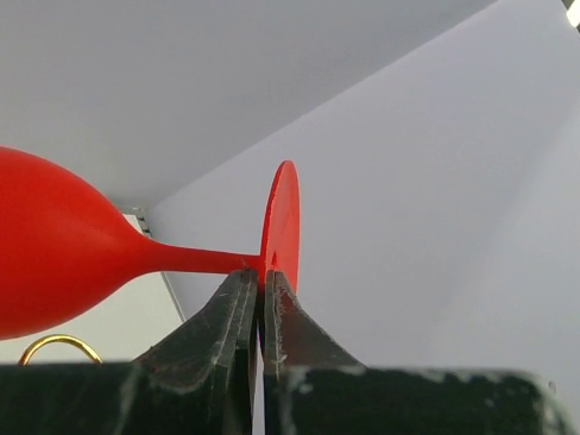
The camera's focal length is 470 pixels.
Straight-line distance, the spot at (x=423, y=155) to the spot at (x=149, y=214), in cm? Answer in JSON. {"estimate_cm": 62.1}
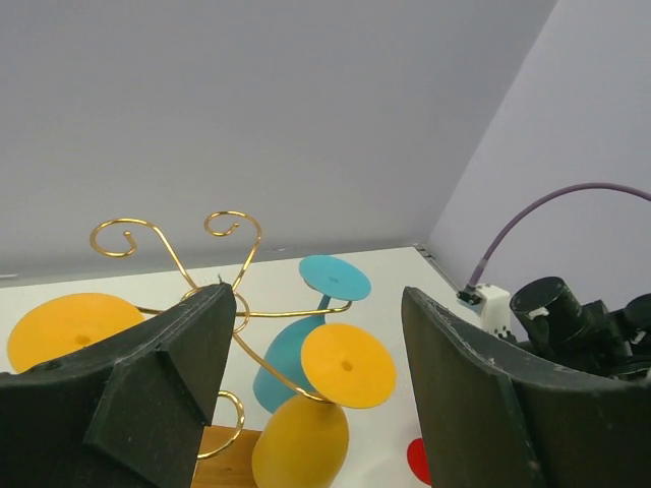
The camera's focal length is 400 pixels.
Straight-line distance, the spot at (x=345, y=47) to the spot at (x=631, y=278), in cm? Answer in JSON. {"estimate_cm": 69.1}
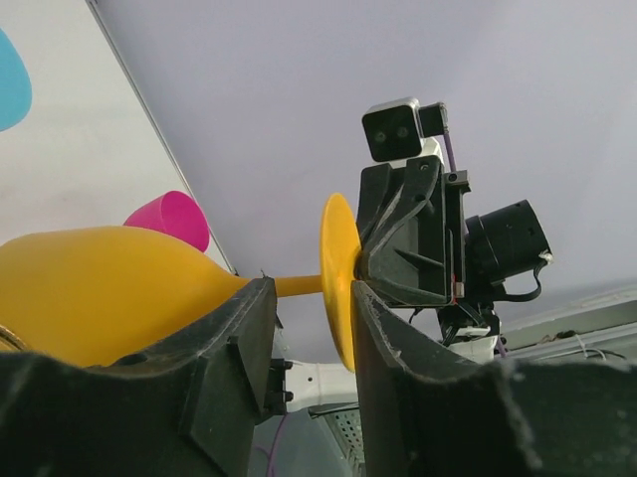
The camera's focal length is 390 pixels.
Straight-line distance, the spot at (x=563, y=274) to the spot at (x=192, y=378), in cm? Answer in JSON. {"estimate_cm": 92.6}
